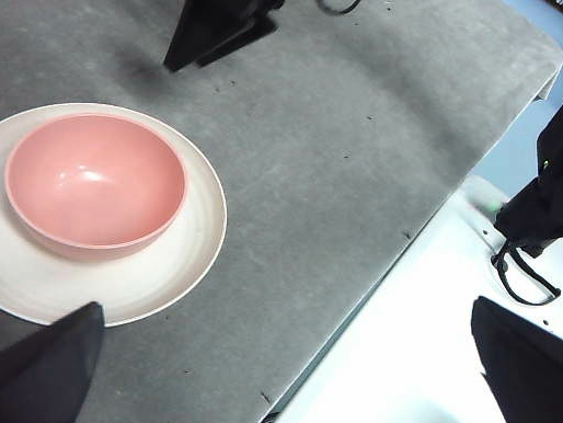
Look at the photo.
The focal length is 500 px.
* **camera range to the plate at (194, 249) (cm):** 40.4
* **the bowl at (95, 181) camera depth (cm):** 41.4
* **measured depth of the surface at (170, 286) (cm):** 38.1
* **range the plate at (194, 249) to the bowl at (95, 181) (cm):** 10.0
